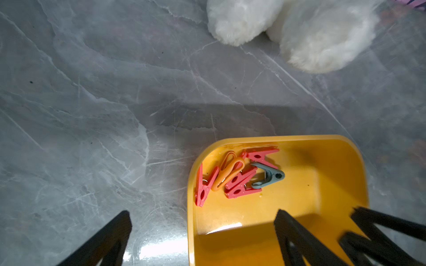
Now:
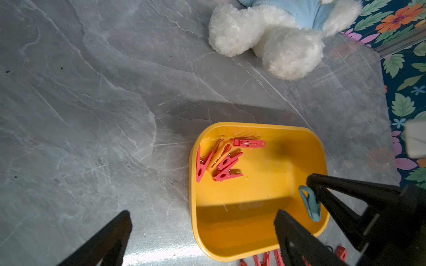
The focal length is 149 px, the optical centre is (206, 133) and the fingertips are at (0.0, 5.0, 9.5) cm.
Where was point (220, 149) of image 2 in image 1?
[228, 167]
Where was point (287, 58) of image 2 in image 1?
[318, 44]
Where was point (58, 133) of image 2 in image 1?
[34, 160]
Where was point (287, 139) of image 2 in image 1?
[313, 146]
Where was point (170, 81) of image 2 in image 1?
[162, 84]
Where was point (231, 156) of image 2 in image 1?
[243, 173]
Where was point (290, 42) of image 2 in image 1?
[324, 20]
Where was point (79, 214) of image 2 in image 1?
[66, 250]
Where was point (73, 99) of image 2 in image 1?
[48, 118]
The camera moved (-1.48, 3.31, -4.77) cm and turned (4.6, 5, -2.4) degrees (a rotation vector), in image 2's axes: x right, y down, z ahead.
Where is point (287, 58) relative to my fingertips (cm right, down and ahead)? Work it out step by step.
Match in image 1: (318, 44)
Lens distortion: small
With the camera's turn undone = (318, 44) rotated by (-4.6, -5, 2.4) degrees = (298, 68)
Parallax in x = 298 - 287 = 11 px
Pixels from centre = 298 - 206 = 92 px
Depth = (focal length * move right - pixels from centre * move ahead) / parallax = (149 * (-1.48) - 92 * (-4.77)) / 11 = (-220.52 - (-438.84)) / 11 = 218.32 / 11 = 19.8 cm
Right of the camera: about 10.8 cm
Down from the camera: about -9.4 cm
Offset = (right, down, depth) - fingertips = (10.8, -9.4, 19.8) - (0.0, 5.0, 9.5) = (10.8, -14.4, 10.3) cm
Between the fingers? no
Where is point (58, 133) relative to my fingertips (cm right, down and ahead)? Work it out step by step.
Match in image 1: (34, 160)
Lens distortion: small
With the camera's turn undone = (34, 160) rotated by (-4.6, -5, 2.4) degrees = (-5, 168)
Parallax in x = -5 - 58 = -63 px
Pixels from centre = -5 - 206 = -211 px
Depth = (focal length * move right - pixels from centre * move ahead) / parallax = (149 * (-1.48) - (-211) * (-4.77)) / (-63) = (-220.52 - 1006.47) / (-63) = -1226.99 / (-63) = 19.5 cm
Right of the camera = (x - centre x) * depth / focal length = (58 - 206) * 19.5 / 149 = -19.4 cm
Down from the camera = (y - centre y) * depth / focal length = (133 - 133) * 19.5 / 149 = 0.0 cm
Offset = (right, down, depth) - fingertips = (-19.4, 0.0, 19.5) - (0.0, 5.0, 9.5) = (-19.4, -5.0, 10.0) cm
Between the fingers? no
